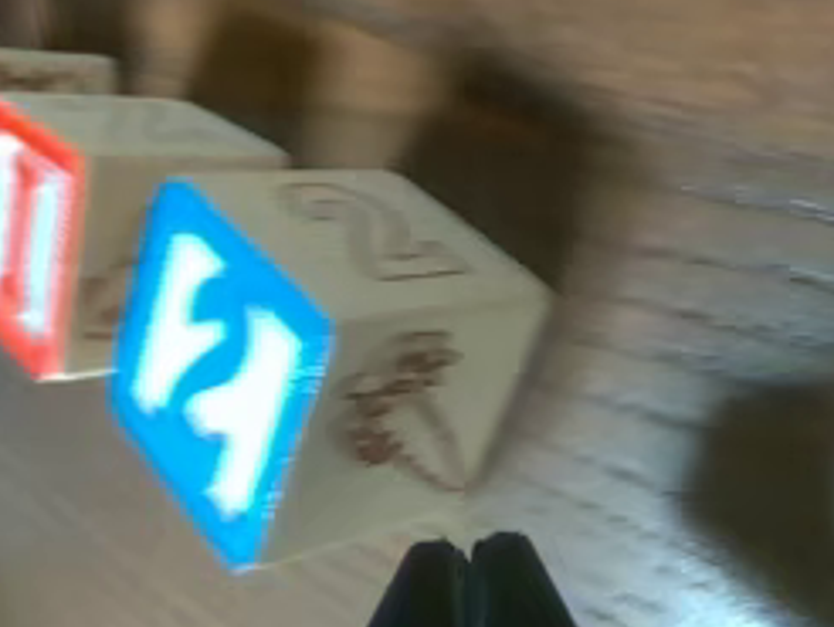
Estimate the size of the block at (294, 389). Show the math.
Real size ≈ 4.4 cm
Opposite edges: (223, 555), (386, 175)
Apparent size = √((386 - 223)² + (555 - 175)²) = 413 px
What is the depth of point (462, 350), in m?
0.11
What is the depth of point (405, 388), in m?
0.10
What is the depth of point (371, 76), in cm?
13.5
